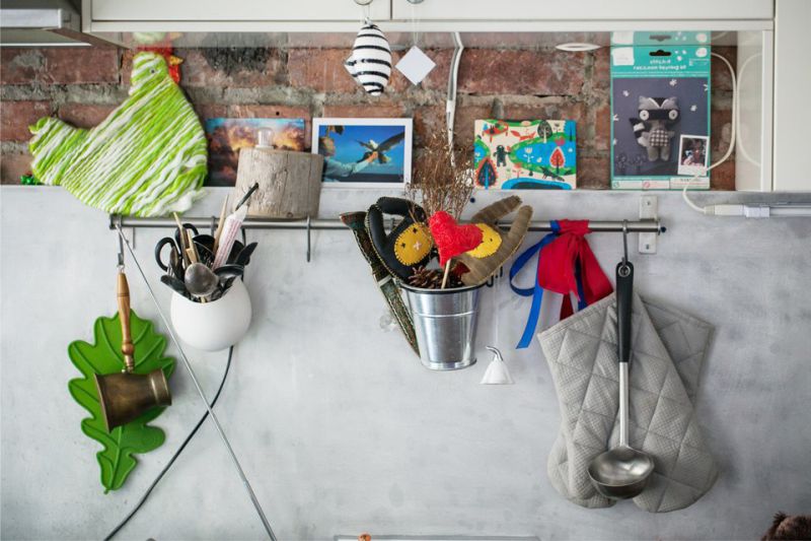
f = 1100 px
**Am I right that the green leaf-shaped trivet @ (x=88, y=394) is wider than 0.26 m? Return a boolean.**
False

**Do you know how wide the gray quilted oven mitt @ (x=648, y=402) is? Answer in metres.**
Around 0.18 m across.

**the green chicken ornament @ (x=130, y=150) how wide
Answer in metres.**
The green chicken ornament @ (x=130, y=150): about 0.23 m.

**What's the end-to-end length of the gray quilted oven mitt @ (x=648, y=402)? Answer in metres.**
That's around 0.29 m.

